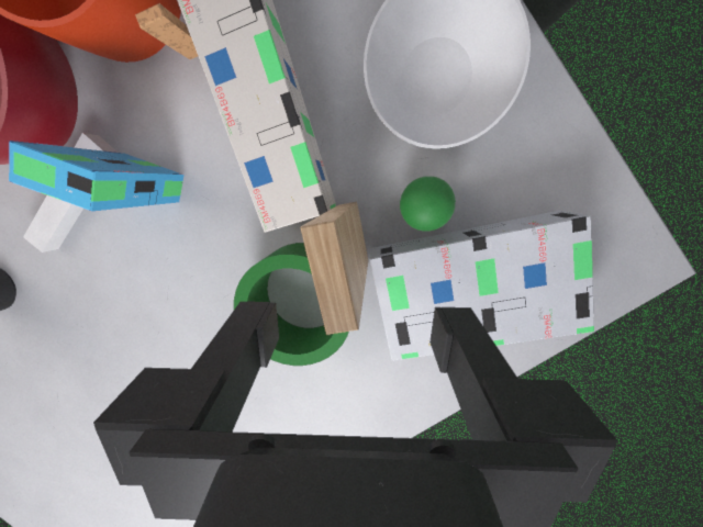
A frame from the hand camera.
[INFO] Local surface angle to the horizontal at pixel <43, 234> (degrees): 0°
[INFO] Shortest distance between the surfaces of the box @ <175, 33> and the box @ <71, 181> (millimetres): 91 mm
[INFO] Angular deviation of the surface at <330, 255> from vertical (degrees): 90°
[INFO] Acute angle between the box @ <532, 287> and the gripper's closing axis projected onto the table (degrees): 14°
